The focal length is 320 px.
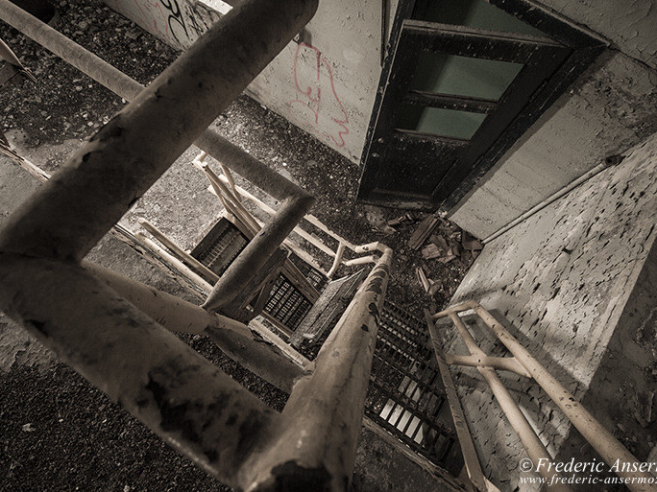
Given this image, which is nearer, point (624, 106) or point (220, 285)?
point (220, 285)

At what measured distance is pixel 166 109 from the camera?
616 millimetres

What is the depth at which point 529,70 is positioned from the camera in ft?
7.03

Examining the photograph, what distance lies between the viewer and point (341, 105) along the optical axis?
3693mm

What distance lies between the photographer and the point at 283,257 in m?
1.99

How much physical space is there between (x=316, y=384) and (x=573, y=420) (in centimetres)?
119

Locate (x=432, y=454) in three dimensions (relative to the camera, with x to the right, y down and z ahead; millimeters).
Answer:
(722, 1451, 2229)

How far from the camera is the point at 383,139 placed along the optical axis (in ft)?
9.79

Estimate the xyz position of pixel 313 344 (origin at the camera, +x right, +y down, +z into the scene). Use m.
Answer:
(-0.12, 0.80, 2.57)

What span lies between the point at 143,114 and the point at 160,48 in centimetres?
555

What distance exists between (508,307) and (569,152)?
131 centimetres

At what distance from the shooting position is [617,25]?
1772 mm

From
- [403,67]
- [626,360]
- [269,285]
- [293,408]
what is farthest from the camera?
[269,285]

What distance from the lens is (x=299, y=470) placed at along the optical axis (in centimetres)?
43

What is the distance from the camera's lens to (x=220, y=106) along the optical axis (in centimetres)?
69

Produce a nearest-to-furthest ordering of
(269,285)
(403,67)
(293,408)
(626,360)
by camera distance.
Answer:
1. (293,408)
2. (626,360)
3. (403,67)
4. (269,285)

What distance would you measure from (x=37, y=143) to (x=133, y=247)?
11.8 ft

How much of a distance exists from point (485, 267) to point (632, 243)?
1873 mm

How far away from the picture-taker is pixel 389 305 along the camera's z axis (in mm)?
3640

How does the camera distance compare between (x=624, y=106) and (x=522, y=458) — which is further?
(x=624, y=106)

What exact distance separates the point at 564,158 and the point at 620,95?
59cm

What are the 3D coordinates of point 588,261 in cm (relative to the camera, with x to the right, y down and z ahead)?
(152, 9, 189)
